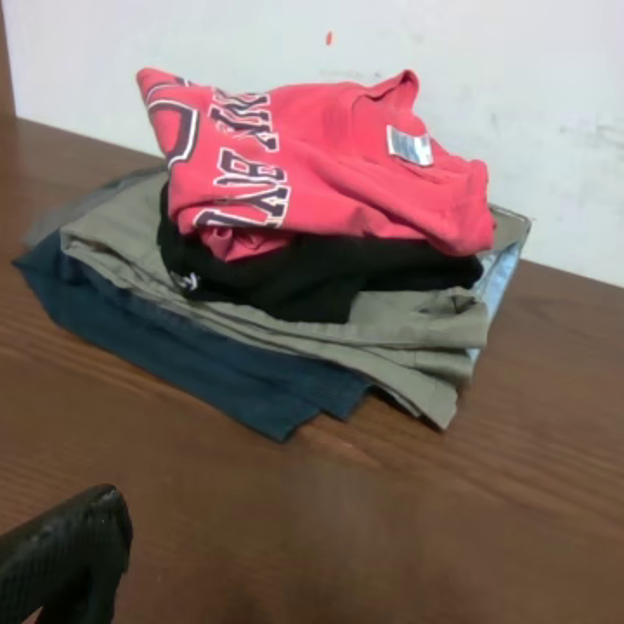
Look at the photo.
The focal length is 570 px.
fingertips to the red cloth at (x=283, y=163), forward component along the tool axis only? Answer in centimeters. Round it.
approximately 29 centimeters
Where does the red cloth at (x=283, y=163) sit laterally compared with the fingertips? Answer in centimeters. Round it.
left: 7 centimeters
